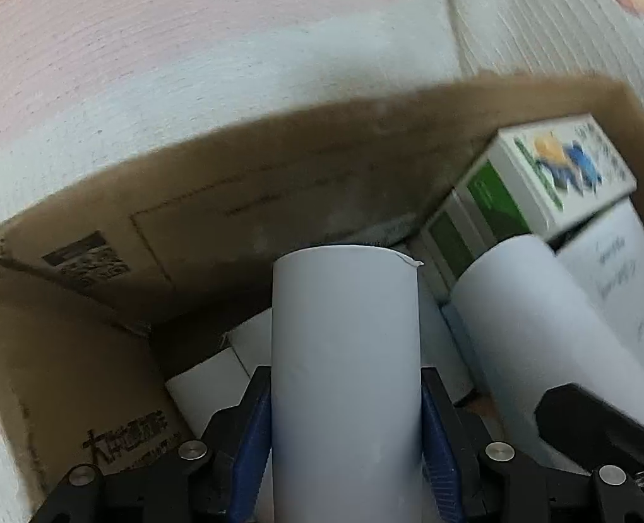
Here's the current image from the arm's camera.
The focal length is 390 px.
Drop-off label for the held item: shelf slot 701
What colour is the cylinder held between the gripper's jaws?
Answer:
The cylinder between the jaws is white.
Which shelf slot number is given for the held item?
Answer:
The held item should go to shelf slot 701.
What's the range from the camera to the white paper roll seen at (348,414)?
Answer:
9.2 cm
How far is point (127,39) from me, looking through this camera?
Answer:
26.5 cm
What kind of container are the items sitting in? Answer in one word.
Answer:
Box
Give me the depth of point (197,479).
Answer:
7.1 cm
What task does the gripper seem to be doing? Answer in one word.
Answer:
Packing
